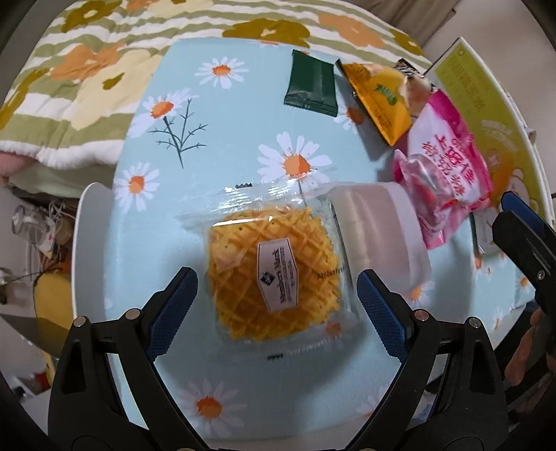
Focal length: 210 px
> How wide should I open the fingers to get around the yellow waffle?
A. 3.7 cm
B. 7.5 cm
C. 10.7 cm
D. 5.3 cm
B. 7.5 cm
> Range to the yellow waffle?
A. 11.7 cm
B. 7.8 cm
A. 11.7 cm
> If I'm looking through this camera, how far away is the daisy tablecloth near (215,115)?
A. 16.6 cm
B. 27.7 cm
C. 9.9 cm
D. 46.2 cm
A. 16.6 cm
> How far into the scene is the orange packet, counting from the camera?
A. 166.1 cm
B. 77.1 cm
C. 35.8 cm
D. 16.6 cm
D. 16.6 cm
